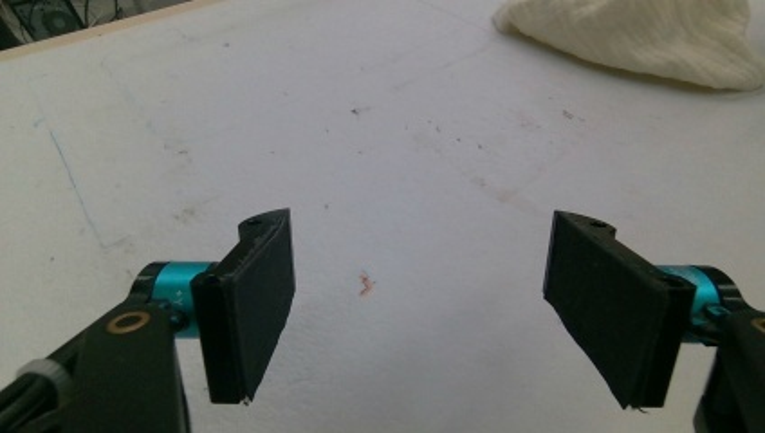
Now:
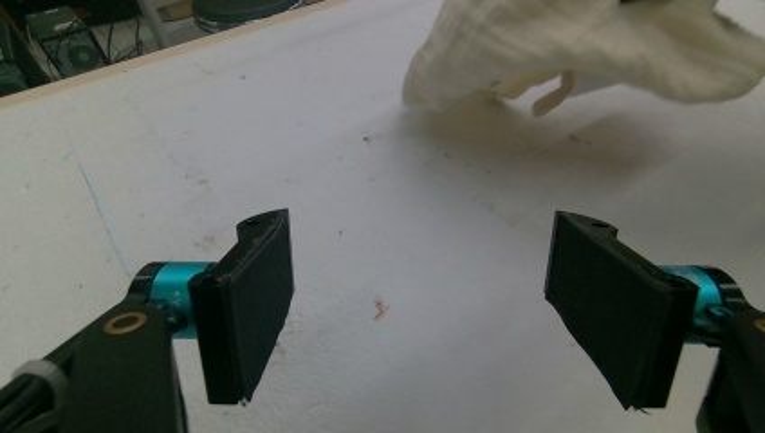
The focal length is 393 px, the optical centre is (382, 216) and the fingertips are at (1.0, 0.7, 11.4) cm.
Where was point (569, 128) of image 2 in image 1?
[562, 104]
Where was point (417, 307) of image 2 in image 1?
[404, 283]
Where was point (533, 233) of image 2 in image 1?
[524, 210]
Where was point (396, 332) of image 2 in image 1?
[382, 308]
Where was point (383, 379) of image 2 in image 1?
[368, 355]
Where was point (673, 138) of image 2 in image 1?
[668, 116]
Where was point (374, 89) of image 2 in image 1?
[364, 60]
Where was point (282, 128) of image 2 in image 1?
[267, 99]
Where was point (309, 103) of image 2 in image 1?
[296, 73]
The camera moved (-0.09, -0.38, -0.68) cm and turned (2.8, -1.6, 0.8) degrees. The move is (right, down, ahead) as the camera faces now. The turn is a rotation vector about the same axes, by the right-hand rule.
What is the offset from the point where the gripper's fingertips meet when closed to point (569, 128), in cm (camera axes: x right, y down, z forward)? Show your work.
Same point in image 1: (562, 104)
Lens distortion: small
With the camera's turn undone = (562, 104) rotated by (-2.8, 1.6, -0.8) degrees = (572, 121)
Parallax in y = 121 - 128 = -7 px, too small to triangulate
Estimated depth: about 28.4 cm
Right of the camera = (x - centre x) * depth / focal length = (569 - 382) * 28.4 / 393 = 13.5 cm
Down from the camera = (y - centre y) * depth / focal length = (128 - 216) * 28.4 / 393 = -6.4 cm
Offset = (right, down, depth) - fingertips = (13.5, -6.4, 28.4) - (1.0, 0.7, 11.4) = (12.5, -7.1, 17.0) cm
Is that point where the fingertips would close? no
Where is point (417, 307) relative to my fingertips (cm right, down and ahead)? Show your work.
Same point in image 1: (404, 283)
Lens distortion: small
With the camera's turn undone = (404, 283) rotated by (-2.8, 1.6, -0.8) degrees = (416, 303)
Parallax in y = 303 - 307 = -4 px, too small to triangulate
Estimated depth: about 18.9 cm
Right of the camera = (x - centre x) * depth / focal length = (417 - 382) * 18.9 / 393 = 1.7 cm
Down from the camera = (y - centre y) * depth / focal length = (307 - 216) * 18.9 / 393 = 4.4 cm
Offset = (right, down, depth) - fingertips = (1.7, 4.4, 18.9) - (1.0, 0.7, 11.4) = (0.7, 3.7, 7.5) cm
Is that point where the fingertips would close? no
